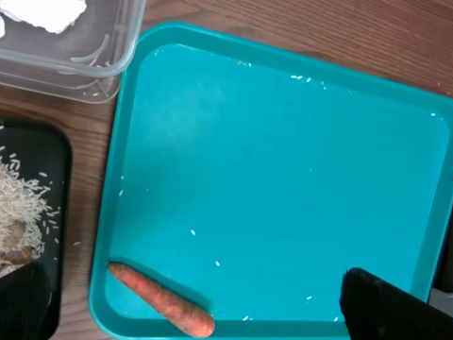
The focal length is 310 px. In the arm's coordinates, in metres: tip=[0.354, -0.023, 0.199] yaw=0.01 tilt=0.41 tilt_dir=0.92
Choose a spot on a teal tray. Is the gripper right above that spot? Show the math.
Teal tray: at (286, 161)
Going straight down, the gripper lands at: (140, 178)
Gap right in the image ≈ 0.153 m
Gap up in the image ≈ 0.014 m
Image right, in the arm's axes = (cos(yaw), sin(yaw)) = (cos(0.01), sin(0.01)) = (1.000, 0.010)
Image up, in the arm's axes = (-sin(yaw), cos(yaw)) = (-0.010, 1.000)
Move = gap right × image right + gap up × image up = 0.153 × (1.000, 0.010) + 0.014 × (-0.010, 1.000) = (0.153, 0.016) m
Goal = tip + move = (0.354, -0.023) + (0.153, 0.016) = (0.507, -0.007) m
Length of the move = √(0.153² + 0.016²) = 0.154 m
Lined up (within 0.02 m)? 0.154 ≥ 0.02, so no
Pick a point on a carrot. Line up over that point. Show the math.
Carrot: at (188, 316)
Going straight down, the gripper lands at: (140, 178)
Gap right in the image ≈ 0.041 m
Gap up in the image ≈ -0.133 m
Image right, in the arm's axes = (cos(yaw), sin(yaw)) = (cos(0.01), sin(0.01)) = (1.000, 0.010)
Image up, in the arm's axes = (-sin(yaw), cos(yaw)) = (-0.010, 1.000)
Move = gap right × image right + gap up × image up = 0.041 × (1.000, 0.010) + (-0.133) × (-0.010, 1.000) = (0.042, -0.133) m
Goal = tip + move = (0.354, -0.023) + (0.042, -0.133) = (0.396, -0.156) m
Length of the move = √(0.042² + (-0.133)²) = 0.139 m
Lined up before moving (within 0.02 m)? 0.139 ≥ 0.02, so no
